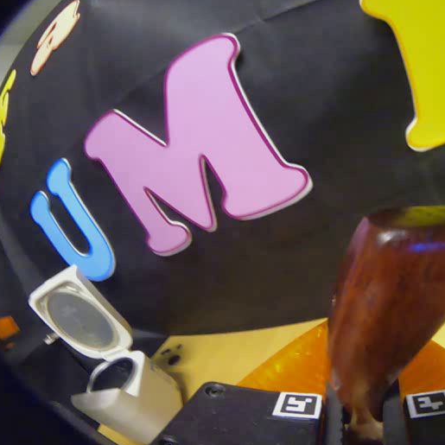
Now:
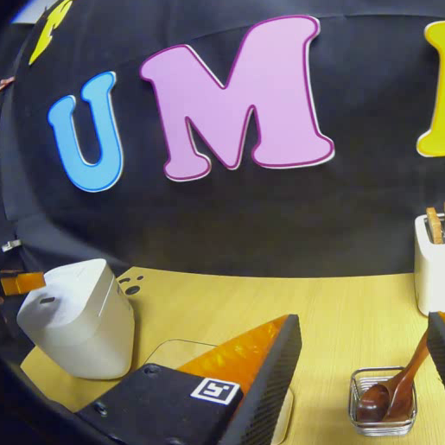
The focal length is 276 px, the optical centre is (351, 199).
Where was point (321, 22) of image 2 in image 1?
[238, 36]
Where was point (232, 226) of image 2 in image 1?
[242, 284]
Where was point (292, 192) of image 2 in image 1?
[287, 234]
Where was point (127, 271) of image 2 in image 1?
[165, 342]
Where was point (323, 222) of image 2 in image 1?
[336, 256]
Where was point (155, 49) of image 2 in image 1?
[90, 124]
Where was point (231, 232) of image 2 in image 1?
[244, 289]
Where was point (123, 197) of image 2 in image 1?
[128, 279]
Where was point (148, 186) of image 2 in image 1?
[144, 264]
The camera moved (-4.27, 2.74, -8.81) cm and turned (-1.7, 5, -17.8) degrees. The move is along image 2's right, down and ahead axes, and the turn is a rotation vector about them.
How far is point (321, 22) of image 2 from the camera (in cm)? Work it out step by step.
Match in image 1: (238, 36)
Lens distortion: too large to triangulate
Depth ~ 35.6 cm
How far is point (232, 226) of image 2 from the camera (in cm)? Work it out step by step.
Match in image 1: (242, 284)
Lens distortion: too large to triangulate
Depth ~ 57.2 cm
